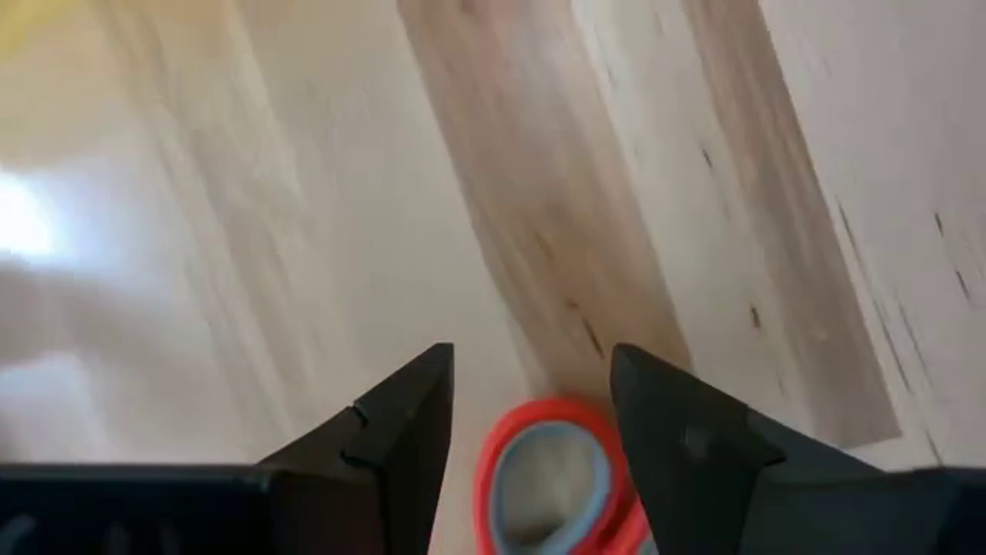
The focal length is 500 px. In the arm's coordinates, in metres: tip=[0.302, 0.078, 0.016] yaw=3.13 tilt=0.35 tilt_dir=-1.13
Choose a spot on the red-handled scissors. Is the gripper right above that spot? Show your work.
Red-handled scissors: pixel (556, 492)
Where the gripper would land: (550, 346)
Offset right in the image ≈ 0.002 m
Offset up in the image ≈ -0.042 m
Image right, in the arm's axes = (cos(yaw), sin(yaw)) = (cos(3.13), sin(3.13)) = (-1.000, 0.012)
Image up, in the arm's axes = (-sin(yaw), cos(yaw)) = (-0.012, -1.000)
Move = offset right × image right + offset up × image up = 0.002 × (-1.000, 0.012) + (-0.042) × (-0.012, -1.000) = (-0.001, 0.042) m
New position = tip + move = (0.302, 0.078) + (-0.001, 0.042) = (0.301, 0.120) m
Length of the move = √((-0.001)² + 0.042²) = 0.042 m
Lined up (within 0.02 m)? 0.042 ≥ 0.02, so no
